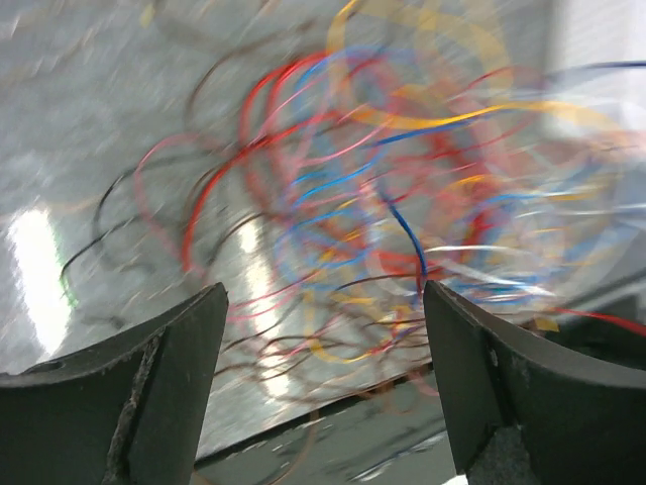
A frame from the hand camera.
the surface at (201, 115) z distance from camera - 25.5 centimetres
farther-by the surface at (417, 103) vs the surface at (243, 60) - 6.7 centimetres
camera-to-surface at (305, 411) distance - 30.5 centimetres
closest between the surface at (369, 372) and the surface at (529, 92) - the surface at (369, 372)
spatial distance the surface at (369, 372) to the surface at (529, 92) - 31.6 centimetres
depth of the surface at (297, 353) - 29.8 centimetres
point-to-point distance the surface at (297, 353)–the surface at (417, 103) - 22.6 centimetres
